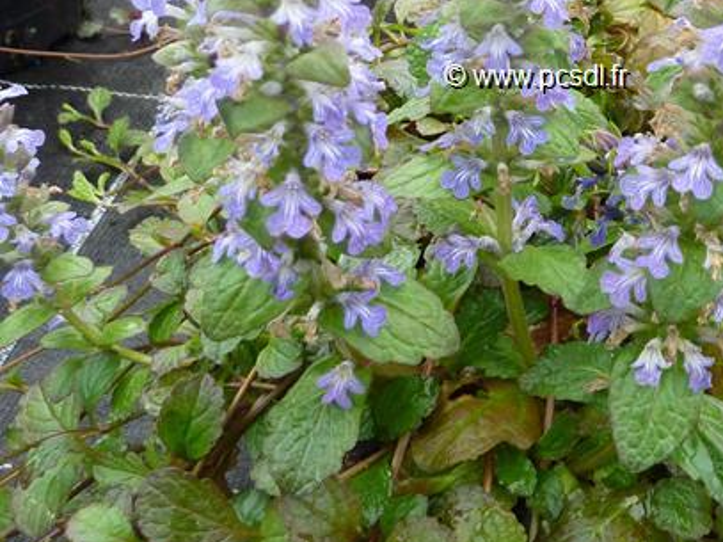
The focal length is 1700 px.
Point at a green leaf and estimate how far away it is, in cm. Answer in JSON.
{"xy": [308, 434], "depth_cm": 56.2}
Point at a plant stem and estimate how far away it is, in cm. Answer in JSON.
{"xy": [508, 246], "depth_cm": 58.4}
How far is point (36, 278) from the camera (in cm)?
60.2
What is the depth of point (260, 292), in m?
0.540
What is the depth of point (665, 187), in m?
0.541
